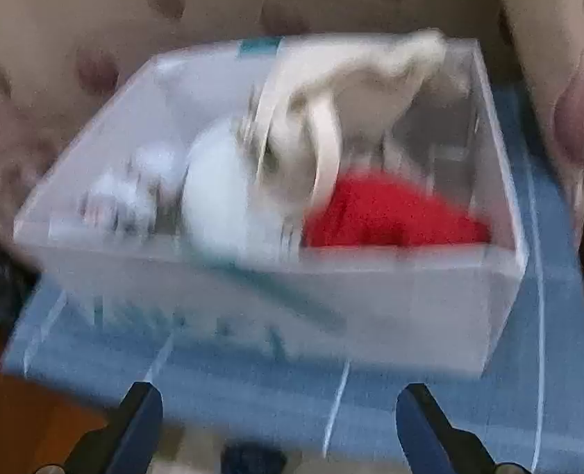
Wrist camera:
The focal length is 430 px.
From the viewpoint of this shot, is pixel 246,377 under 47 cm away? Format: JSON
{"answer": true}
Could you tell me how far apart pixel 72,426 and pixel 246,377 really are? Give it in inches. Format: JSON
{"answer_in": 28.8}
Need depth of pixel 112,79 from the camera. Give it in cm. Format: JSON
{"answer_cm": 57.5}
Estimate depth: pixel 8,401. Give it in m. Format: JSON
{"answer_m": 0.819}
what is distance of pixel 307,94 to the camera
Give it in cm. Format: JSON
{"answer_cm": 19.2}
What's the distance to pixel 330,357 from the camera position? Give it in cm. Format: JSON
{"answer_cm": 24.9}
